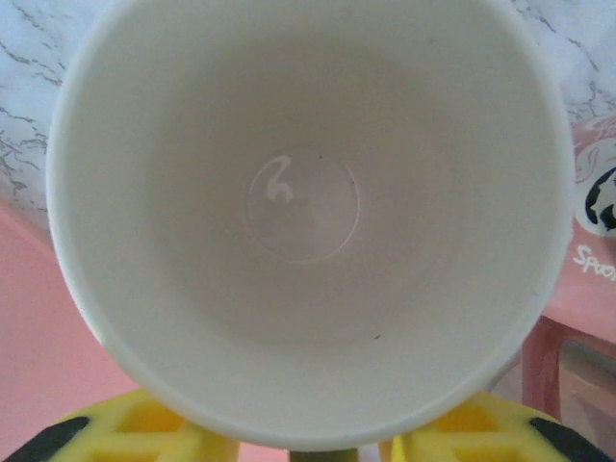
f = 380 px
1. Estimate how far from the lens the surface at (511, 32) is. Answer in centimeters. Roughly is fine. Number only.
6
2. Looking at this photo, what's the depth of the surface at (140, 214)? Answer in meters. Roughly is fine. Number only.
0.08
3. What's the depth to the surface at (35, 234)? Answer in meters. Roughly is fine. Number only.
0.15
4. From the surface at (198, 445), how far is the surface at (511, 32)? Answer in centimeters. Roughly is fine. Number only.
8
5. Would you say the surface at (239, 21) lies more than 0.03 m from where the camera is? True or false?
True.
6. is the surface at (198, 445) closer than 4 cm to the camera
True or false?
False.
